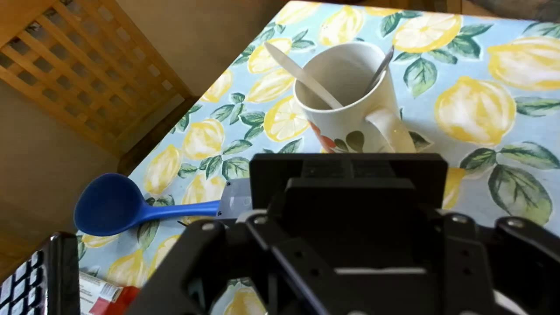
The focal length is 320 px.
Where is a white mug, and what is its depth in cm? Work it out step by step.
Pixel: (360, 127)
Opposite edges: (309, 120), (394, 92)
Size in the image = √((394 - 309)² + (120 - 92)²) = 89 px
Real size ≈ 7.5 cm
Distance from the camera = focal length · real size / size in the image = 320 · 7.5 / 89 = 27.0 cm
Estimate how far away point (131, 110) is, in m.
1.12
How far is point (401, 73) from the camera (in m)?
0.39
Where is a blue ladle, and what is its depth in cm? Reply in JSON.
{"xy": [111, 209], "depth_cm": 43.4}
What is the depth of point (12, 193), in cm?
108.0
